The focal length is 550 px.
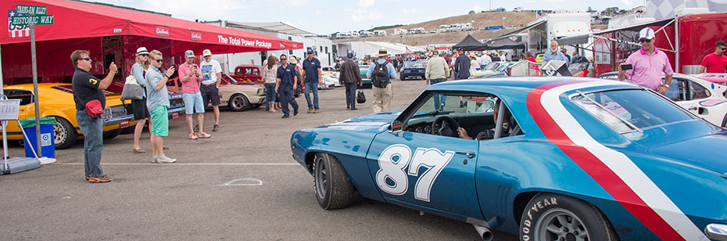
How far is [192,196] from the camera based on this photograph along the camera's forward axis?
18.9 feet

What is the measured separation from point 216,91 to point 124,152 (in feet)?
9.55

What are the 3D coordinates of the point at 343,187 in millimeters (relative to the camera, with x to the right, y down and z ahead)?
(-176, 590, 4848)

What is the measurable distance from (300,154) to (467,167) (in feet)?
6.96

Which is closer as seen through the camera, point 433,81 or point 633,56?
point 633,56

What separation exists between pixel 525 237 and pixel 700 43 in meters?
11.3

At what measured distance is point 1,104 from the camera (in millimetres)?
7215

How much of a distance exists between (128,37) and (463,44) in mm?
18207

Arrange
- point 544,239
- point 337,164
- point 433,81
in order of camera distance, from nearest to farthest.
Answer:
point 544,239 → point 337,164 → point 433,81

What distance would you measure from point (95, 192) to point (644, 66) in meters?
6.94

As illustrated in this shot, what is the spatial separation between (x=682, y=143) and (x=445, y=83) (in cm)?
174

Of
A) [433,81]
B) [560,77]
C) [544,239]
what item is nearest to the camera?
[544,239]

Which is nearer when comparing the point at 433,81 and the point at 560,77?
the point at 560,77

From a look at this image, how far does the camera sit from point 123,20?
1049 cm

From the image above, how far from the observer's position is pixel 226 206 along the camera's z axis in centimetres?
536

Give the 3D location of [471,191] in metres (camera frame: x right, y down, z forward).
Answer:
(0.71, 0.47, 3.62)

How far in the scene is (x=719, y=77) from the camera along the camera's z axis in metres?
7.77

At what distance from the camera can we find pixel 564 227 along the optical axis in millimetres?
3121

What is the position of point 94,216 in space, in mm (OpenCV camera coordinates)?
(-2498, 891, 5105)

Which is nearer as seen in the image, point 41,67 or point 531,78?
point 531,78

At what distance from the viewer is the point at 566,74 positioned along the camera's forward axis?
9789 mm

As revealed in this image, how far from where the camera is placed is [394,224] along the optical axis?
4.56 metres

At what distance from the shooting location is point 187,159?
8117 mm
